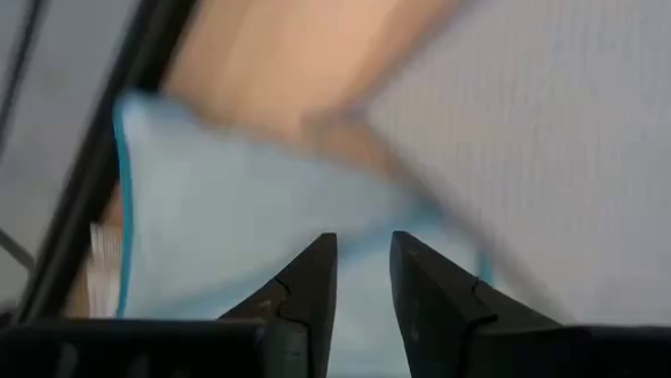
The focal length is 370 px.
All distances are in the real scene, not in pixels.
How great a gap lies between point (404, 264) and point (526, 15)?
0.134m

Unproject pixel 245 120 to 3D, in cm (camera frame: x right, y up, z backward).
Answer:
(-4.8, 3.6, -19.7)

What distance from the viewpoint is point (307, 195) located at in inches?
7.29

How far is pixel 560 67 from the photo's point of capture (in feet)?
0.518

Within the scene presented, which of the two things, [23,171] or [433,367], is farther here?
[23,171]

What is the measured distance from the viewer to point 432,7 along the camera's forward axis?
0.168 metres

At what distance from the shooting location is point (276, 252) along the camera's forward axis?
0.629 feet

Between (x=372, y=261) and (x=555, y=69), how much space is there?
11.9 centimetres

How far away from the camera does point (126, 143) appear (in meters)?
0.188

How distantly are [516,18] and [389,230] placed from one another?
4.31 inches

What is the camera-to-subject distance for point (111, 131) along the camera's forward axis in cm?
19.2

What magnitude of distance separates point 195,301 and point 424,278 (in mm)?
166

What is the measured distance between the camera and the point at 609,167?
158mm

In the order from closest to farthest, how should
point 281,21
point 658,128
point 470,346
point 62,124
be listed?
point 470,346
point 658,128
point 281,21
point 62,124

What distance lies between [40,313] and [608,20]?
34.0 centimetres

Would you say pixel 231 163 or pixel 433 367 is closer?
pixel 433 367

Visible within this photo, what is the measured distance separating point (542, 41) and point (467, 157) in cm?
5.7

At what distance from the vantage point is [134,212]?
0.194 metres

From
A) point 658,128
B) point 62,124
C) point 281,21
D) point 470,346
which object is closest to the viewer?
point 470,346

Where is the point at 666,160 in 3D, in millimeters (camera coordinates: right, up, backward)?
(136, 12, -152)

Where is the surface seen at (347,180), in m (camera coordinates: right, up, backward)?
(0.006, 0.004, -0.183)

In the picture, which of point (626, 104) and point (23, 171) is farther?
point (23, 171)

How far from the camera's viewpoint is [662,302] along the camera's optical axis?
6.28 inches
